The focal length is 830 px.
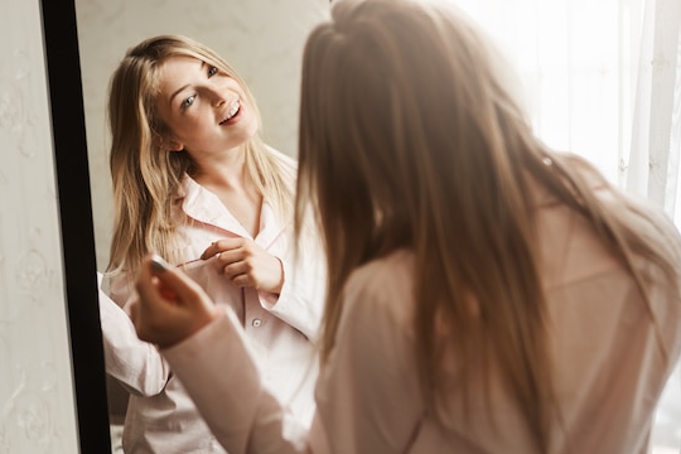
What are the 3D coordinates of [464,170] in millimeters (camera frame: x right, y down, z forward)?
(134, -61, 895)

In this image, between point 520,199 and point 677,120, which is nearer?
point 520,199

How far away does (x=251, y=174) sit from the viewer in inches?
43.9

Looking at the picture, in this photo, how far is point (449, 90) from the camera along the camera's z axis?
0.89 m

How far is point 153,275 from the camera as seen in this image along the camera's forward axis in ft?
3.34

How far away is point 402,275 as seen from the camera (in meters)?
0.90

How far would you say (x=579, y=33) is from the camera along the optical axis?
1.07 m

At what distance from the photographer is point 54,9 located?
1.23 meters

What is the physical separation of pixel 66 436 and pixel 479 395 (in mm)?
788

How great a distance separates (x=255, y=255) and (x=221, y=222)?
7cm

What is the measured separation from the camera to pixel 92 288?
4.16 feet

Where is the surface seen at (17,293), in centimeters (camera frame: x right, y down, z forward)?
(-52, 11, 133)

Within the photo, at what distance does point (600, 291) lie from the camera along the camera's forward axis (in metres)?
0.90

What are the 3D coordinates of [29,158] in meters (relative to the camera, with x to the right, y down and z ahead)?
(-0.49, -0.11, 1.30)

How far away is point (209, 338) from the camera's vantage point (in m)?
0.95

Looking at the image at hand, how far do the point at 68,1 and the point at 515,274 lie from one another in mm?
771

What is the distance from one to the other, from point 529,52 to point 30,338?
0.89 metres

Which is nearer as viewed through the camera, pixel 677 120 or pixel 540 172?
pixel 540 172

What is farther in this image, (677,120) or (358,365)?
(677,120)

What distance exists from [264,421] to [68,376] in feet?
1.80

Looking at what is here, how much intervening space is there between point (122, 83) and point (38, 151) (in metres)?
0.24
